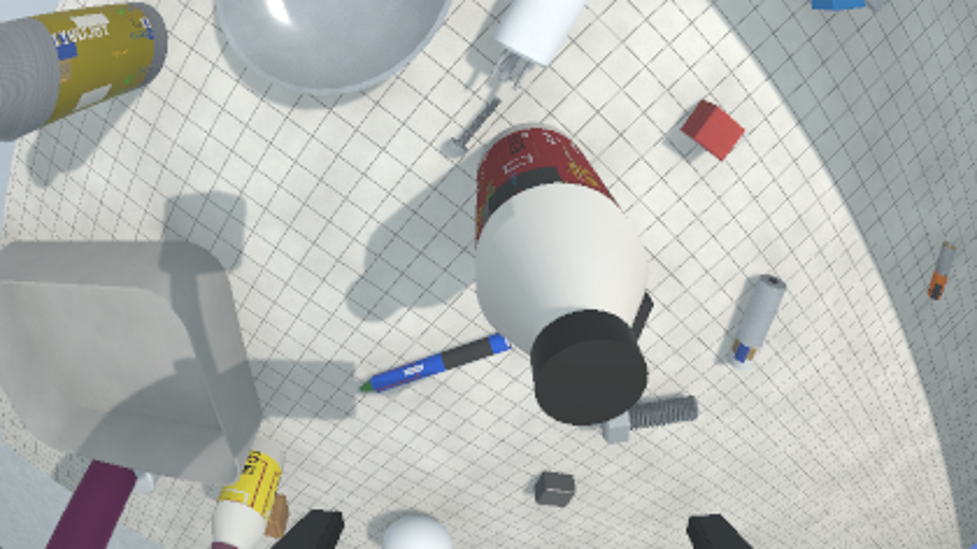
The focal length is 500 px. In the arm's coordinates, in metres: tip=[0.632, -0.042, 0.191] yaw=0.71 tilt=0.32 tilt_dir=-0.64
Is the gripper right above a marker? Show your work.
Marker: pixel (438, 364)
Where the gripper would land: (497, 269)
Gap right in the picture ≈ -0.039 m
Gap up in the picture ≈ -0.078 m
Picture right, in the arm's axes = (cos(yaw), sin(yaw)) = (cos(0.71), sin(0.71)) = (0.758, 0.652)
Picture up, in the arm's axes = (-sin(yaw), cos(yaw)) = (-0.652, 0.758)
Move = gap right * picture right + gap up * picture up = -0.039 * (0.758, 0.652) + (-0.078) * (-0.652, 0.758) = (0.021, -0.085) m
New position = tip + move = (0.632, -0.042) + (0.021, -0.085) = (0.653, -0.127) m
Distance to move = sqrt(0.021^2 + (-0.085)^2) = 0.088 m
Lined up (within 0.02 m)? 0.088 >= 0.02, so no
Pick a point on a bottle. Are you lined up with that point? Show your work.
Bottle: pixel (559, 273)
Where the gripper would land: (497, 269)
Gap right in the picture ≈ 0.015 m
Gap up in the picture ≈ 0.061 m
Picture right, in the arm's axes = (cos(yaw), sin(yaw)) = (cos(0.71), sin(0.71)) = (0.758, 0.652)
Picture up, in the arm's axes = (-sin(yaw), cos(yaw)) = (-0.652, 0.758)
Move = gap right * picture right + gap up * picture up = 0.015 * (0.758, 0.652) + 0.061 * (-0.652, 0.758) = (-0.028, 0.056) m
New position = tip + move = (0.632, -0.042) + (-0.028, 0.056) = (0.604, 0.014) m
Distance to move = sqrt((-0.028)^2 + 0.056^2) = 0.063 m
Lined up (within 0.02 m)? 0.063 >= 0.02, so no
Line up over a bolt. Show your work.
Bolt: pixel (473, 129)
Where the gripper would land: (497, 269)
Gap right in the picture ≈ -0.011 m
Gap up in the picture ≈ 0.073 m
Picture right, in the arm's axes = (cos(yaw), sin(yaw)) = (cos(0.71), sin(0.71)) = (0.758, 0.652)
Picture up, in the arm's axes = (-sin(yaw), cos(yaw)) = (-0.652, 0.758)
Move = gap right * picture right + gap up * picture up = -0.011 * (0.758, 0.652) + 0.073 * (-0.652, 0.758) = (-0.056, 0.048) m
New position = tip + move = (0.632, -0.042) + (-0.056, 0.048) = (0.576, 0.006) m
Distance to move = sqrt((-0.056)^2 + 0.048^2) = 0.074 m
Lined up already (within 0.02 m)? 0.074 >= 0.02, so no
